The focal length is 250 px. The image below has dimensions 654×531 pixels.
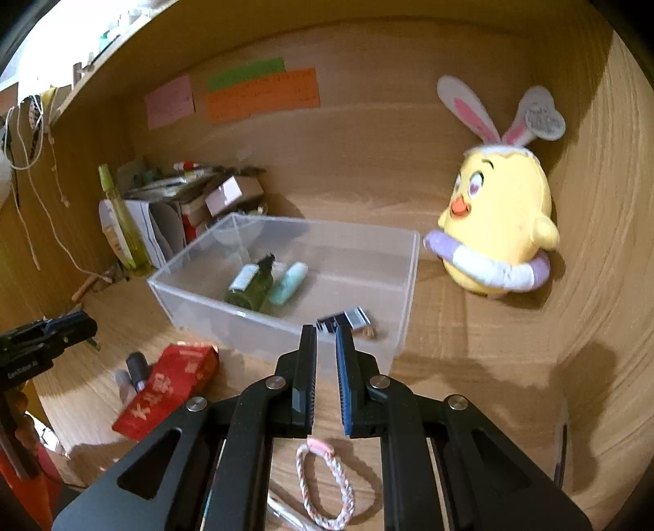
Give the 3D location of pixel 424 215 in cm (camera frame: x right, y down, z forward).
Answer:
(16.0, -8.8, 36.6)

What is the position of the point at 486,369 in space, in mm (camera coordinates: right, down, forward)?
(157, 94, 191)

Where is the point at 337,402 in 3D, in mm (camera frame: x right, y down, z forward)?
(13, 111, 192)

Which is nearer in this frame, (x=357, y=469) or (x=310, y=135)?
(x=357, y=469)

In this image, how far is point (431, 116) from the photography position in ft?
0.90

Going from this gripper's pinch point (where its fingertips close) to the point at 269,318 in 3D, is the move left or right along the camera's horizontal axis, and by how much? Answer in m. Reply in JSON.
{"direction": "left", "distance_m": 0.040}

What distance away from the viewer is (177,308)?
0.778ft

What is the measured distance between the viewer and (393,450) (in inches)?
1.88

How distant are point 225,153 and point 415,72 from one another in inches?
13.35

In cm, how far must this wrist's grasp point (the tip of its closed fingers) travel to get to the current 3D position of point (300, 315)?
15.3

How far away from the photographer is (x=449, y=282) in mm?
297

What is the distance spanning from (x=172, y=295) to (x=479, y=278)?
0.978 feet

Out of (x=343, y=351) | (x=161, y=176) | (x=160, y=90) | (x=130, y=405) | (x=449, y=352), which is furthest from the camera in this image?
(x=161, y=176)

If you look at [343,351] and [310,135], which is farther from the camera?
[310,135]

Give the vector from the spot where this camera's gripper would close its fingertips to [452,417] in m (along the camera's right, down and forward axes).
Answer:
(0.036, 0.005, -0.073)

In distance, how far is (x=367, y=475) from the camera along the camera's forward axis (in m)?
0.14

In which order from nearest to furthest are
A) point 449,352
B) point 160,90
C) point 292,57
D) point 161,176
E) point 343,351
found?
point 343,351 → point 449,352 → point 292,57 → point 160,90 → point 161,176

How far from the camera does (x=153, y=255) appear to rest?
0.37 m

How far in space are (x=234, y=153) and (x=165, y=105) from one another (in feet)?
0.69

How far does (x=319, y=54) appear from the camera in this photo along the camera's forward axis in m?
0.26

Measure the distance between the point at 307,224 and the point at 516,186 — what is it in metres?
0.24

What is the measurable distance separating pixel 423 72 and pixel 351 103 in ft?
0.38

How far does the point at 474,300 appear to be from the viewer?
10.43 inches

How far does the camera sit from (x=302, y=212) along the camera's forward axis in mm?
427

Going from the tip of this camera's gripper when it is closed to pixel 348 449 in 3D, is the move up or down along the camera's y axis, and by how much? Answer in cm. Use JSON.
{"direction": "down", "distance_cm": 9.9}

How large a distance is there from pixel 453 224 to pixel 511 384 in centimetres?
18.1

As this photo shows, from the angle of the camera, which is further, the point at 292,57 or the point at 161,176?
the point at 161,176
